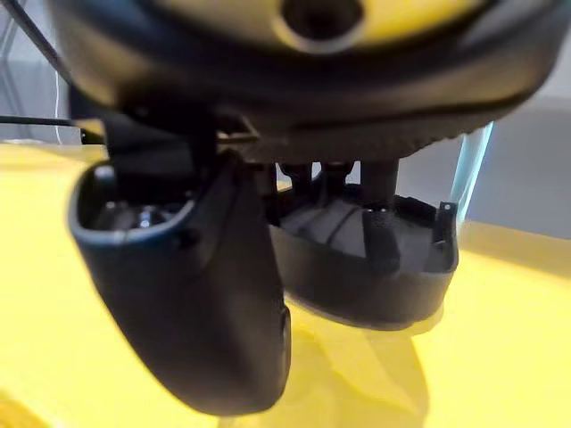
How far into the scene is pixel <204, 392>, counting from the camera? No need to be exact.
The depth is 68 mm.
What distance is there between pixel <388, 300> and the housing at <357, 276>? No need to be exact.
20 mm
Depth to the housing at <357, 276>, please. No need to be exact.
Estimated at 125 mm.
